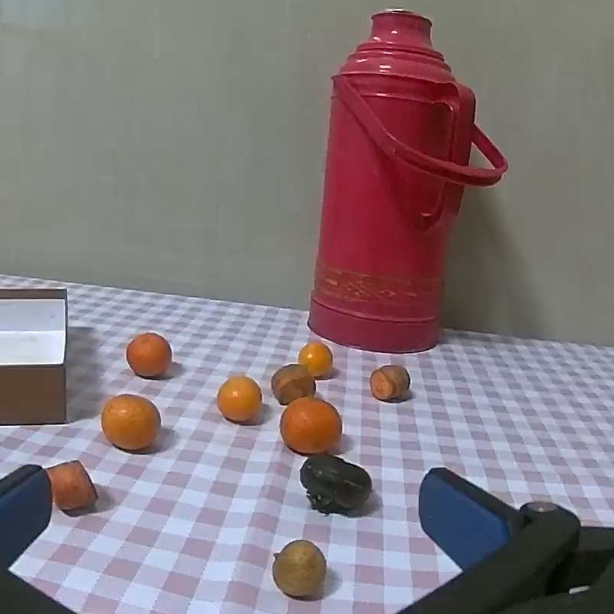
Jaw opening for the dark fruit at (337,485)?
4.2 centimetres
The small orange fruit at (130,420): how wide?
3.9 centimetres
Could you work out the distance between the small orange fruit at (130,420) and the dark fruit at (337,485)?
13.9 centimetres
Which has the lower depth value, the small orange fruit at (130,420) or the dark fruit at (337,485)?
The dark fruit
